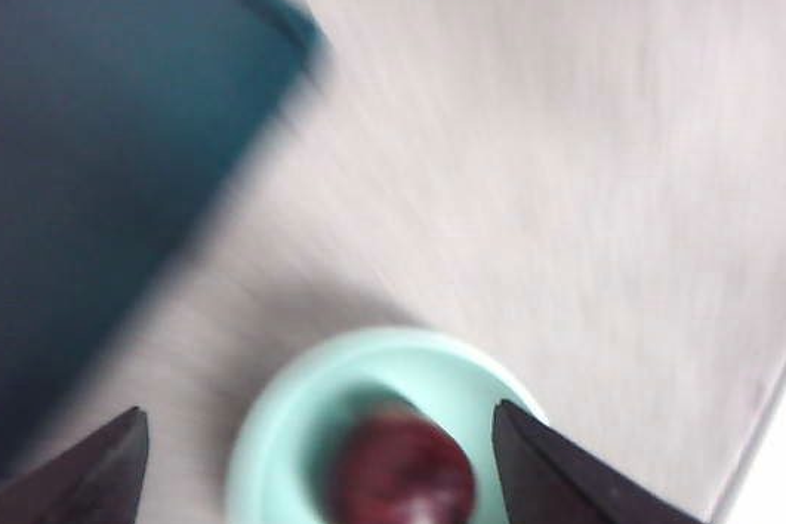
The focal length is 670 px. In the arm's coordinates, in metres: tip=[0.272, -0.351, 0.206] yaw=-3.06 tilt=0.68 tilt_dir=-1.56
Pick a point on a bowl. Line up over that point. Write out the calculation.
Bowl: at (284, 468)
Going straight down, the gripper lands at: (306, 459)
Offset right in the picture ≈ -0.009 m
Offset up in the picture ≈ -0.004 m
Picture right, in the arm's axes = (cos(yaw), sin(yaw)) = (cos(-3.06), sin(-3.06)) = (-0.997, -0.082)
Picture up, in the arm's axes = (-sin(yaw), cos(yaw)) = (0.082, -0.997)
Move = offset right × picture right + offset up × picture up = -0.009 × (-0.997, -0.082) + (-0.004) × (0.082, -0.997) = (0.009, 0.005) m
Target = tip + move = (0.272, -0.351) + (0.009, 0.005) = (0.281, -0.346) m
Length of the move = √(0.009² + 0.005²) = 0.010 m
Lined up already (within 0.02 m)? 0.010 < 0.02, so yes
